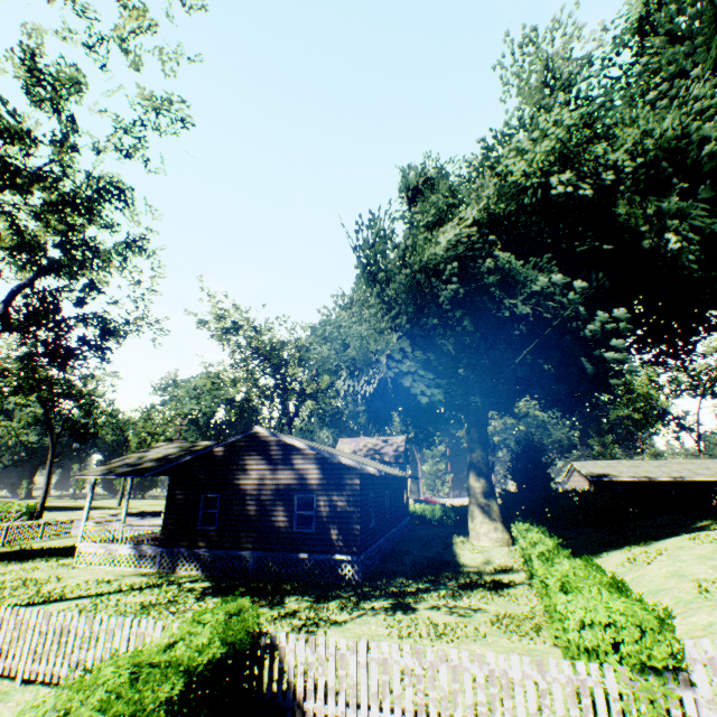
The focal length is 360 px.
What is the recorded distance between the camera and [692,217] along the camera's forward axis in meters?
15.4

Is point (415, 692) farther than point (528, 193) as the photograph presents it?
No

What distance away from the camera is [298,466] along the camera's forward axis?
17312 millimetres

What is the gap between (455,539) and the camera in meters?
22.5

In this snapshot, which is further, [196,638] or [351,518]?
[351,518]

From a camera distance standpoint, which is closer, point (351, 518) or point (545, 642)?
point (545, 642)

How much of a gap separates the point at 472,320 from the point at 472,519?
41.1ft

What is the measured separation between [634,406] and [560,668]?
6933cm

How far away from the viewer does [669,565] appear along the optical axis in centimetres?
1241

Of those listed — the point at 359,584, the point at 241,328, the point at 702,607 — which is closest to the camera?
the point at 702,607

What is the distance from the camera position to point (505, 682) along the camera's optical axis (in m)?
5.74

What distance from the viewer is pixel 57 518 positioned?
141ft

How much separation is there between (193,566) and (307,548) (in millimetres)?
5861

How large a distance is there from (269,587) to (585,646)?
1211cm

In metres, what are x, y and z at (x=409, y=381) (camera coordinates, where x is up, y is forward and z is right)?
(-1.26, 19.73, 2.81)

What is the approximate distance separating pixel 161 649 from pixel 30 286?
60.6 ft

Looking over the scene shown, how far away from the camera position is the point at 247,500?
1739cm

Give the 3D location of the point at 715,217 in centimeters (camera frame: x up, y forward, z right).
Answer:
(648, 1652, 1644)

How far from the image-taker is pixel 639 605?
6.41 m

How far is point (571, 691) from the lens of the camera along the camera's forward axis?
5.53 meters

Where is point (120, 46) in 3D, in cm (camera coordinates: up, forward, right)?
(1069, 1228, -816)

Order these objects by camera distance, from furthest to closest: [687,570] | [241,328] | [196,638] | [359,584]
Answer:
[241,328]
[359,584]
[687,570]
[196,638]

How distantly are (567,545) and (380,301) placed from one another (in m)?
20.0
